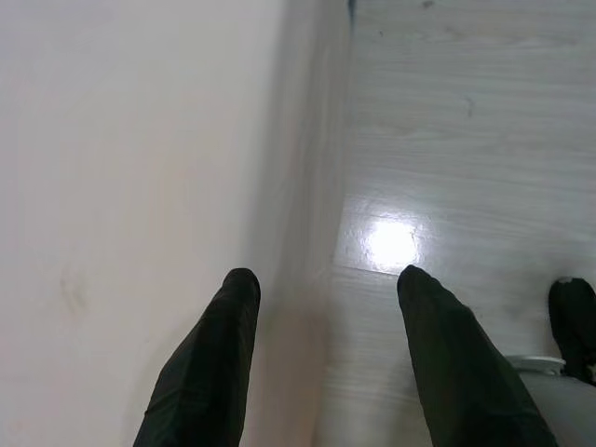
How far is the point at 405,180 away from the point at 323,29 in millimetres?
363

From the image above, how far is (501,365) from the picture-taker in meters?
0.07

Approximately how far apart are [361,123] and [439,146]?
14.5cm

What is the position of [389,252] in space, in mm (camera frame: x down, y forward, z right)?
(50, 670, 156)

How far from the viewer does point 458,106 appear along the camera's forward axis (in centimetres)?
67.8

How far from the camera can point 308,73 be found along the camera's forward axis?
0.34m

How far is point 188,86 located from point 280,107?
71 millimetres

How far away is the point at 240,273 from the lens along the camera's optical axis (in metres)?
0.12

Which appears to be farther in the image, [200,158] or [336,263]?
[336,263]

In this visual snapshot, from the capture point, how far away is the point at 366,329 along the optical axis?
25.71 inches

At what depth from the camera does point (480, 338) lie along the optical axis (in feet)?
0.24

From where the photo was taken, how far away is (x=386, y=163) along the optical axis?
2.252 feet

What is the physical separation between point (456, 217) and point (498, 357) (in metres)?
0.63

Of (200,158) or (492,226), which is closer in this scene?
(200,158)

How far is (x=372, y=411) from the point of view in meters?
0.64

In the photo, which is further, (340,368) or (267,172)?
(340,368)

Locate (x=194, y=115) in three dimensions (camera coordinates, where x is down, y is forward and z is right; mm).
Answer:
(-81, 281, -79)

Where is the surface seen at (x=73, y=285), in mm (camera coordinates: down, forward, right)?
(44, 273, -165)

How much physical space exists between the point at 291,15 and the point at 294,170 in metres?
0.13

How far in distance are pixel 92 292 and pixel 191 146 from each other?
0.13 metres

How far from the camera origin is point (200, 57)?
286 millimetres
